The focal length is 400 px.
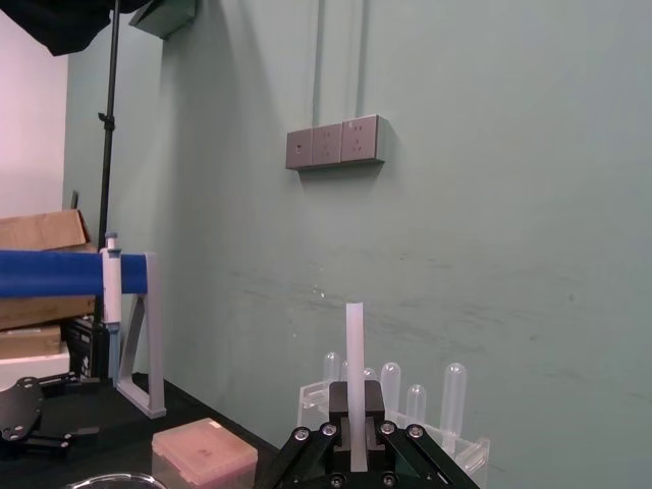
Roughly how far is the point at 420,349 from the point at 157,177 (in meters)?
1.24

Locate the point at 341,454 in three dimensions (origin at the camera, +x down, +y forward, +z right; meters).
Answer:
(0.073, 0.142, 0.004)

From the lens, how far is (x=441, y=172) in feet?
2.40

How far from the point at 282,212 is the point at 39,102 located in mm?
2190

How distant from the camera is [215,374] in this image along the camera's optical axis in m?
1.23

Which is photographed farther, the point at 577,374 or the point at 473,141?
the point at 473,141

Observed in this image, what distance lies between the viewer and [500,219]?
0.66m

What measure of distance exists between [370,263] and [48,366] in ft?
4.73

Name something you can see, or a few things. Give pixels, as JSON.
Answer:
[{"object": "stirring rod", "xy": [355, 352]}]

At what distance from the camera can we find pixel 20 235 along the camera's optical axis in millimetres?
1574

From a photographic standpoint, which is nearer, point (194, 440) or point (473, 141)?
point (194, 440)

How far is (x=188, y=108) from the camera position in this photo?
1.39 m

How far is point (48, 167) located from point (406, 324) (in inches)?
100.21

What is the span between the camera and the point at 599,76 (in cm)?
57.0

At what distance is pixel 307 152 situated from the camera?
3.043ft

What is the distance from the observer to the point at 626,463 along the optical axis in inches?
21.10

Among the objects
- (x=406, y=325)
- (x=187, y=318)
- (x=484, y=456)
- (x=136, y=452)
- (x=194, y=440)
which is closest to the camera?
(x=484, y=456)

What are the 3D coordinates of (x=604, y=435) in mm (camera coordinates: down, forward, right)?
(257, 553, 382)
